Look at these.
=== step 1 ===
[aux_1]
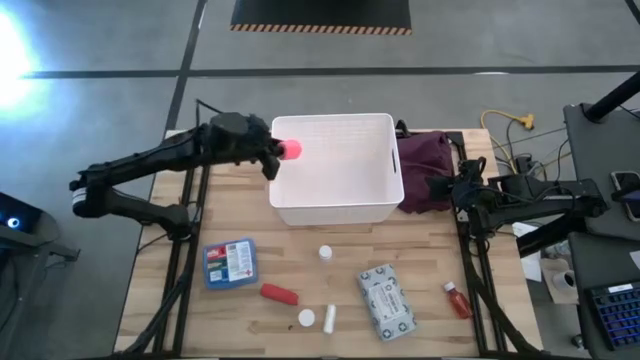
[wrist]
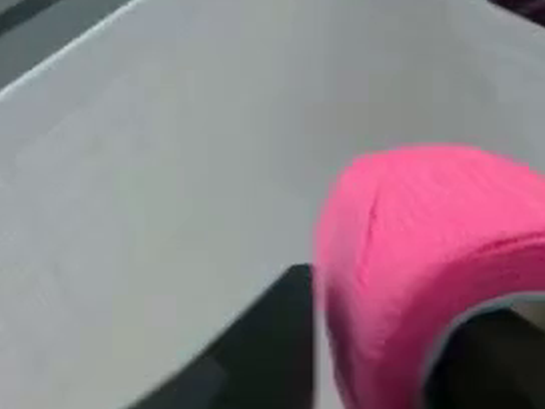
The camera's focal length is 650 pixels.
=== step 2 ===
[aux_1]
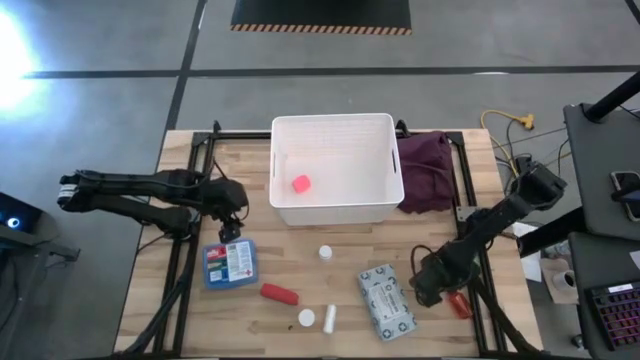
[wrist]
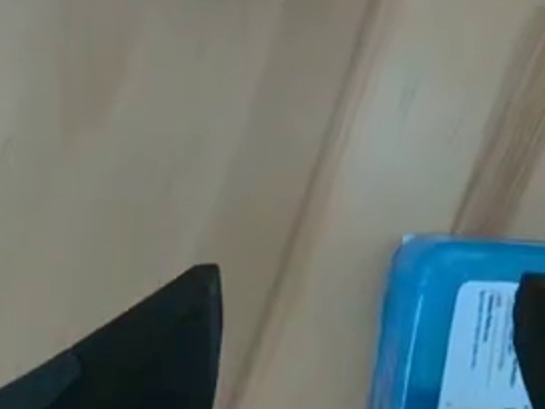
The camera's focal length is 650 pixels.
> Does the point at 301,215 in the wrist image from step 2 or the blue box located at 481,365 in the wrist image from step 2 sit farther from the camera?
point at 301,215 in the wrist image from step 2
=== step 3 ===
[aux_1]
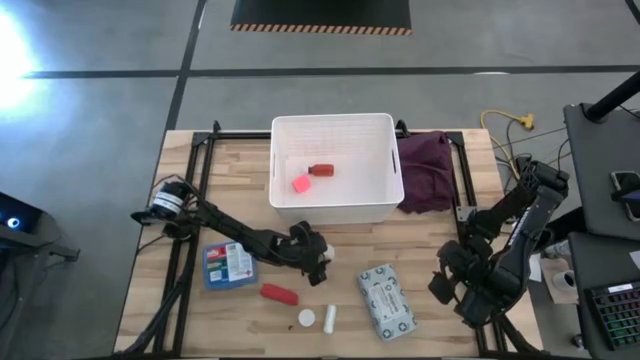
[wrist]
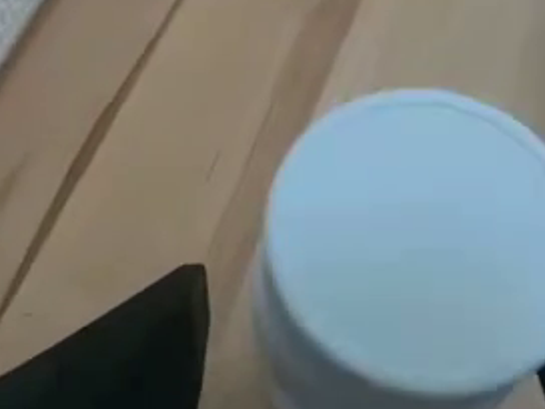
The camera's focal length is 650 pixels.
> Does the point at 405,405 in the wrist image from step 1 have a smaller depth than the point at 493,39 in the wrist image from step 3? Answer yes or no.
Yes.
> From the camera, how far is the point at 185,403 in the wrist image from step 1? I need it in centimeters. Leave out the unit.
6.3
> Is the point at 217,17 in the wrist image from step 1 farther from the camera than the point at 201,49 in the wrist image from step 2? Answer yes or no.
Yes.
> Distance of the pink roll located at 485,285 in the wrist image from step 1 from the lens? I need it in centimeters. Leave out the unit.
8.2
